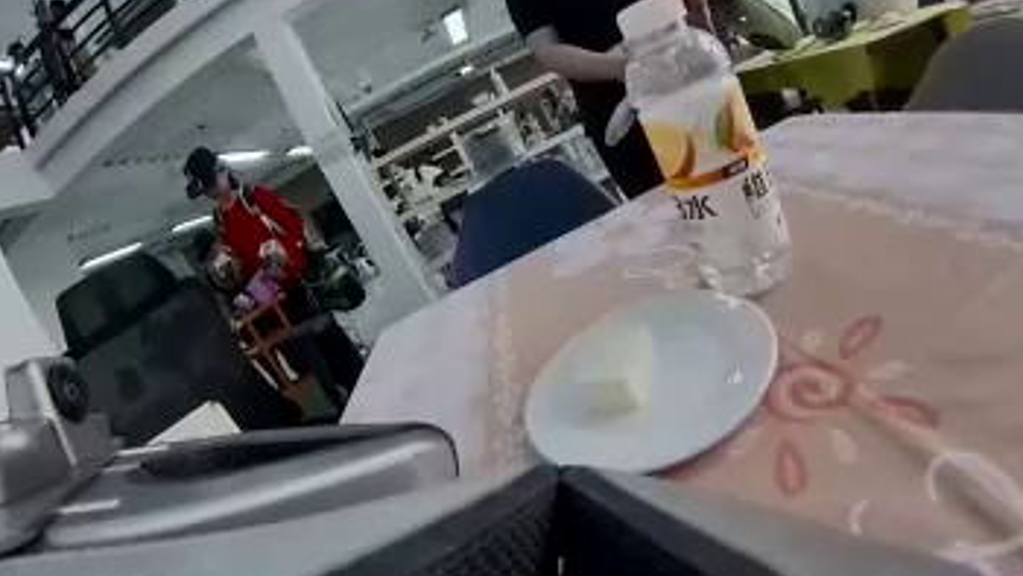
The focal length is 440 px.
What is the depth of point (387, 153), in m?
2.874
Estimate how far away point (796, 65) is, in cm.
150.7
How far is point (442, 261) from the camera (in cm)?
320.0
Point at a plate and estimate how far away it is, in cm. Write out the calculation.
Location: (705, 358)
Endpoints: (531, 445), (772, 325)
Apparent size = √((772 − 531)² + (445 − 325)²) = 269 px
True size ≈ 14.5 cm
Depth = focal length × true size ÷ apparent size = 440 × 14.5 ÷ 269 = 23.7 cm
